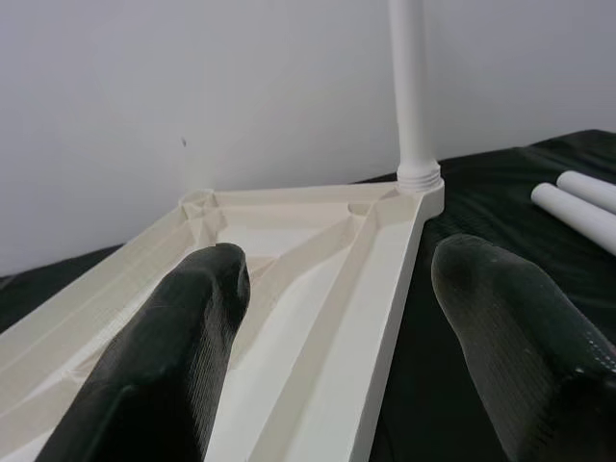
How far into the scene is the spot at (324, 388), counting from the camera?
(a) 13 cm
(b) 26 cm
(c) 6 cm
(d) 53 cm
b
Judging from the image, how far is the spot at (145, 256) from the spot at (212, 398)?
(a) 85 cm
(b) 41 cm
b
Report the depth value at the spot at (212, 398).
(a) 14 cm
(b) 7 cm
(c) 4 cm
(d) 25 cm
b
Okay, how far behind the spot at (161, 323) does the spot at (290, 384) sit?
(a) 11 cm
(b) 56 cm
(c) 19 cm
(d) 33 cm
c
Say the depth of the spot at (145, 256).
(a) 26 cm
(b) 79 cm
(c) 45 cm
c
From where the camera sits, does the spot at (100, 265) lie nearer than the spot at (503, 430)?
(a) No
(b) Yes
a
